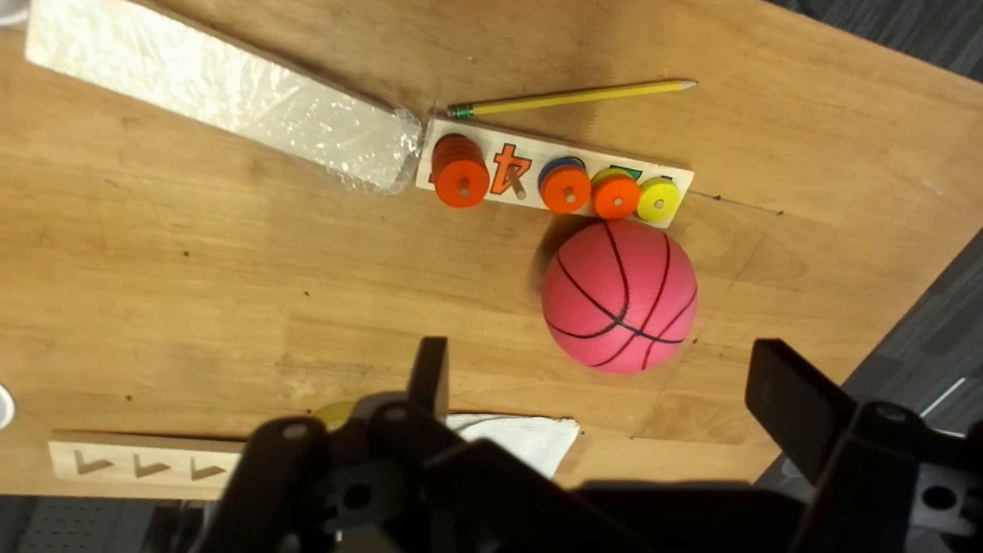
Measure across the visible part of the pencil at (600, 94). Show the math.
Real span ≈ 18.0 cm
Endpoints: (447, 112), (695, 84)
Apparent span = sqrt((695 - 447)^2 + (112 - 84)^2) = 250 px
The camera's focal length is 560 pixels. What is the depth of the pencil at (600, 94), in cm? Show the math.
Distance = focal length * real span / apparent span = 560 * 18.0 / 250 = 40.3 cm
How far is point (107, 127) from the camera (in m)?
0.362
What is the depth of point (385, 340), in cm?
50.4
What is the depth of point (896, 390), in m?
2.117
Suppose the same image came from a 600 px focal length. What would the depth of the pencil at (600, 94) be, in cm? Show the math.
Distance = focal length * real span / apparent span = 600 * 18.0 / 250 = 43.2 cm
